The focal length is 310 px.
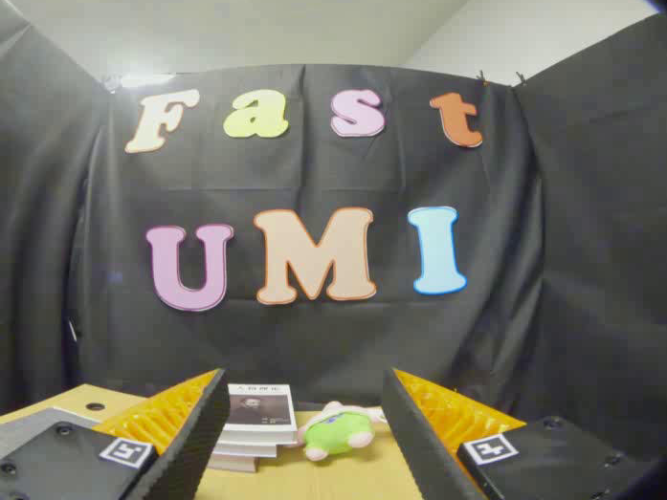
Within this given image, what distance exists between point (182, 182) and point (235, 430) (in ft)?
2.941

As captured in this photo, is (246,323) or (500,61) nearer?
(246,323)

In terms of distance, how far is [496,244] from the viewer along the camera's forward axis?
0.922 meters

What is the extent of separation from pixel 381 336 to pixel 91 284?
98.4 cm

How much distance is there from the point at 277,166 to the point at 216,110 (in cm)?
38.8

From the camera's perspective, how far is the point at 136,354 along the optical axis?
2.742 ft

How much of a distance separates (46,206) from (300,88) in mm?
1060

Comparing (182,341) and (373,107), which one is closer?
(182,341)

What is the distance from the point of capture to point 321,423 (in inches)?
20.08

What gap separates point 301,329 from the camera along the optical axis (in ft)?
3.028

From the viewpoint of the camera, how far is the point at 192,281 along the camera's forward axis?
0.920 meters

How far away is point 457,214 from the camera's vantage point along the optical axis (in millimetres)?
972

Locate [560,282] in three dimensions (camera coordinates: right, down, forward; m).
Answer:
(0.746, 0.119, 0.830)

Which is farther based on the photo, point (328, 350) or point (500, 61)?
point (500, 61)

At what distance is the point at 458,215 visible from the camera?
3.189 ft

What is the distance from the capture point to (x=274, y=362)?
0.901 metres

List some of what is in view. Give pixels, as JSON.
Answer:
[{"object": "grey flat sheet", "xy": [5, 436]}, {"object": "tabletop", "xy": [287, 493]}]

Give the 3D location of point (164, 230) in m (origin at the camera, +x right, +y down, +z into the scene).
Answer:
(-0.559, -0.074, 0.934)
